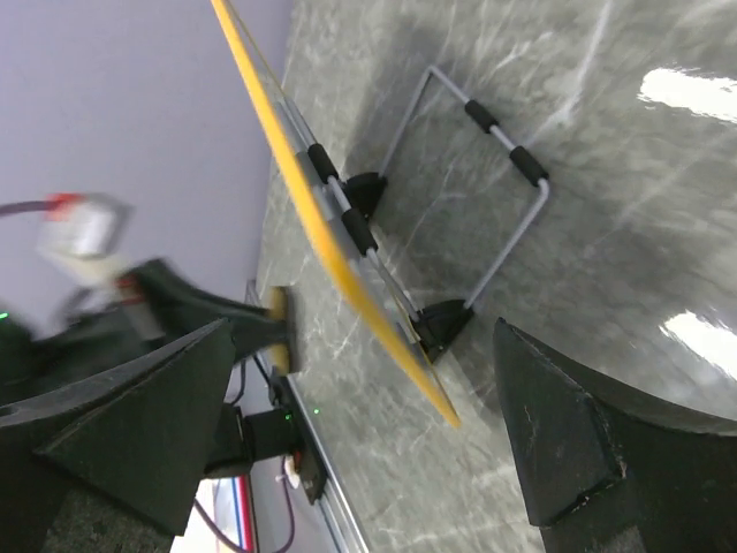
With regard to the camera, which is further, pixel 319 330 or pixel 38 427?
pixel 319 330

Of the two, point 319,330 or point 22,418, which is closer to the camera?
point 22,418

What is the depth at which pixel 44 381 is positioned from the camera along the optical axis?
314mm

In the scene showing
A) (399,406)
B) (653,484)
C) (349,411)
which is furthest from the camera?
(349,411)

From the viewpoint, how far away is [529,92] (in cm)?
25.8

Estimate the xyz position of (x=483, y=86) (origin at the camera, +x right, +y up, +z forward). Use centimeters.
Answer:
(6.8, 12.0, 28.9)

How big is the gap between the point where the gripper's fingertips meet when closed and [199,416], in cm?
5.5

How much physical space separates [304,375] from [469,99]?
41.3cm

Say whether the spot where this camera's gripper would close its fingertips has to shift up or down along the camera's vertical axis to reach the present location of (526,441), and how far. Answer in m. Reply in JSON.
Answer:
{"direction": "down", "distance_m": 0.024}

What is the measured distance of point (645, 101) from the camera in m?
0.203

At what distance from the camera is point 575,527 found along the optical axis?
86 mm

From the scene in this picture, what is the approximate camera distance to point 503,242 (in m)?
0.281

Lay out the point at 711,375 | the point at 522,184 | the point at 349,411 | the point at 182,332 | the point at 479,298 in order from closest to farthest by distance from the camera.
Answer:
1. the point at 711,375
2. the point at 522,184
3. the point at 479,298
4. the point at 182,332
5. the point at 349,411

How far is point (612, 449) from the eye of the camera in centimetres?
7.2

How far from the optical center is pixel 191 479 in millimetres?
116

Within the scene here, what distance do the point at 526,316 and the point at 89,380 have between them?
230 mm

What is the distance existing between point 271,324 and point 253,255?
0.452 meters

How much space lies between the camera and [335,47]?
0.469 meters

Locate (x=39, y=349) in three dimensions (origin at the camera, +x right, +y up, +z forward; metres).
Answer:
(-0.238, -0.053, 0.314)

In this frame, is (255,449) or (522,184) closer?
(522,184)

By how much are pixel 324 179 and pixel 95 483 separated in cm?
20.2

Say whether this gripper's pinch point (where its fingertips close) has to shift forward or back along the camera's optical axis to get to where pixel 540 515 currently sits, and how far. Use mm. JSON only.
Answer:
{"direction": "back", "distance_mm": 46}

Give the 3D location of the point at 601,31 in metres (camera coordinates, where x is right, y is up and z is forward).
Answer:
(0.109, 0.118, 0.218)

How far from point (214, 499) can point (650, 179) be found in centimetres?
90.8

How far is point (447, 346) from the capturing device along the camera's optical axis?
33.1 centimetres

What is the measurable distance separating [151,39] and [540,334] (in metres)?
0.572

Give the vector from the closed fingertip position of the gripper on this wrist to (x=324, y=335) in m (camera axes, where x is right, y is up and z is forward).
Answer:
(-0.058, -0.054, 0.385)
